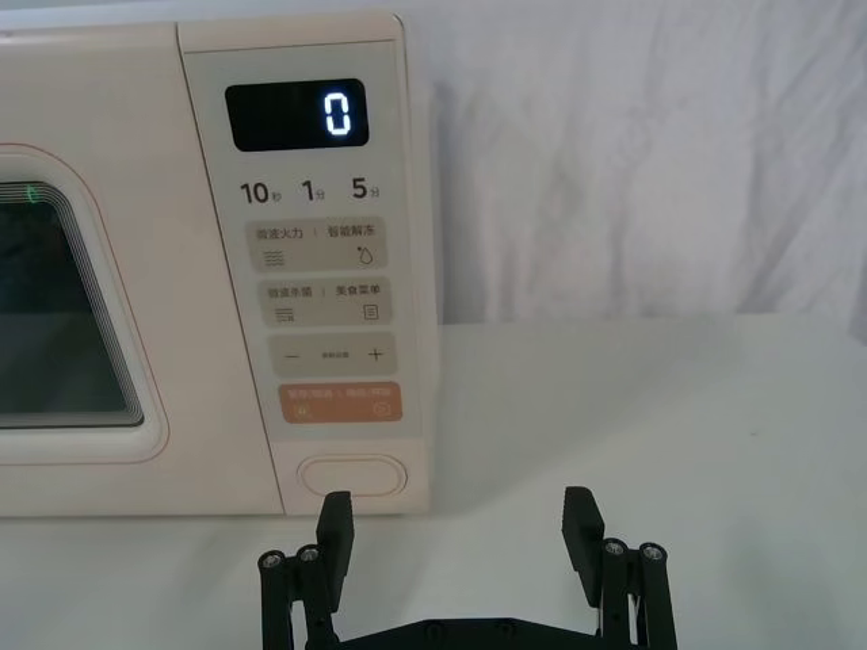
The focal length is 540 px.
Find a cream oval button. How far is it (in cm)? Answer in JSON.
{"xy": [369, 474], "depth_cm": 27.8}
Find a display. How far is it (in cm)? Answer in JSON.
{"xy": [281, 115], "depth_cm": 19.9}
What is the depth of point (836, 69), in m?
0.498
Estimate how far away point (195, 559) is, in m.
0.284
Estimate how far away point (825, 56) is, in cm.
49.3
